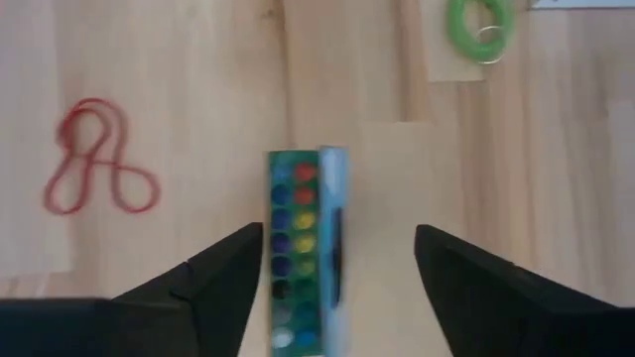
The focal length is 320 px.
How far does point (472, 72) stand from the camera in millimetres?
223

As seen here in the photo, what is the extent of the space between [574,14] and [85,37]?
33.3 cm

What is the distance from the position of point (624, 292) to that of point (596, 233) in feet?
0.16

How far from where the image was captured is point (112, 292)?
0.636ft

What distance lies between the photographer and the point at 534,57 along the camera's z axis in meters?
0.23

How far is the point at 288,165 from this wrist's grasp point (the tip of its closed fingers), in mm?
31

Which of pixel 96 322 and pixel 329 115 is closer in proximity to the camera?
pixel 96 322

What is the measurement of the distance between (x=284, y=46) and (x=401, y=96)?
84 mm

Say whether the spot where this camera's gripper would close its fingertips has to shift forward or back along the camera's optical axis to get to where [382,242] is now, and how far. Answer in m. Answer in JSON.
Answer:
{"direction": "forward", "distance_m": 0.104}

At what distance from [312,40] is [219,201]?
12.0 centimetres

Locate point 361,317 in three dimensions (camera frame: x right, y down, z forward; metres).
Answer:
(0.031, 0.090, 0.211)

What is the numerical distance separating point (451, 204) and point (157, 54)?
0.706ft

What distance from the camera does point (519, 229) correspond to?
0.738 feet

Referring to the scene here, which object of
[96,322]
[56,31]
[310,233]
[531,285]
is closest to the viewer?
[96,322]

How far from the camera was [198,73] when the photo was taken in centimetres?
20.2

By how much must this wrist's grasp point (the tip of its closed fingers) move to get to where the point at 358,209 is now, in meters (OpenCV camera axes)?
(0.018, 0.001, 0.103)

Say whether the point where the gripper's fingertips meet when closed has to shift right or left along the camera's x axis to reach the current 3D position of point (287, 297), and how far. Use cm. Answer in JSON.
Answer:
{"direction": "left", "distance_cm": 2.0}

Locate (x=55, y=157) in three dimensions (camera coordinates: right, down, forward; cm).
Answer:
(-15.6, -1.4, 19.1)

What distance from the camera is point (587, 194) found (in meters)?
0.23

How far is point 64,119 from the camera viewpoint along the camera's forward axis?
0.631ft

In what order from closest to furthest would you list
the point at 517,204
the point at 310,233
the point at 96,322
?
the point at 96,322 → the point at 310,233 → the point at 517,204

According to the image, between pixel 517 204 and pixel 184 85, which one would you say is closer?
pixel 184 85

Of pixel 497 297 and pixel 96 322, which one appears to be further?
pixel 497 297

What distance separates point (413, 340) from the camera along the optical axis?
214mm

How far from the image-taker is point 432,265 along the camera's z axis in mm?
94

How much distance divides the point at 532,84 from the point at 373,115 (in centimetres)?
12.0

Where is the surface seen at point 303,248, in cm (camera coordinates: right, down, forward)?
(-0.4, 2.3, 11.1)
